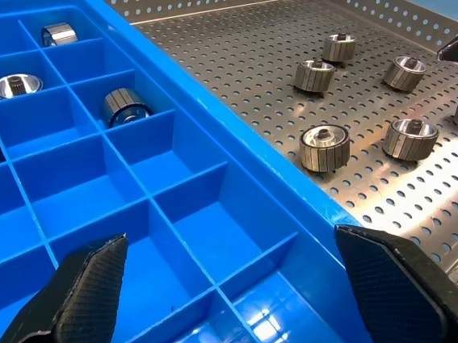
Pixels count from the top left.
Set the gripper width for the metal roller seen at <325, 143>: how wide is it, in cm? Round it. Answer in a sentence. A gripper closing on the metal roller seen at <325, 143> needs an opening of about 4 cm.
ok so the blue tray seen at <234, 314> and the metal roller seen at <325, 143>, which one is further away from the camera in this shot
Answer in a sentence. Ranking the blue tray seen at <234, 314> and the metal roller seen at <325, 143> by depth, the farther comes out as the metal roller.
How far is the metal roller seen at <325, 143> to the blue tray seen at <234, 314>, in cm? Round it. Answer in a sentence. The real-world distance between the metal roller seen at <325, 143> and the blue tray seen at <234, 314> is approximately 17 cm.
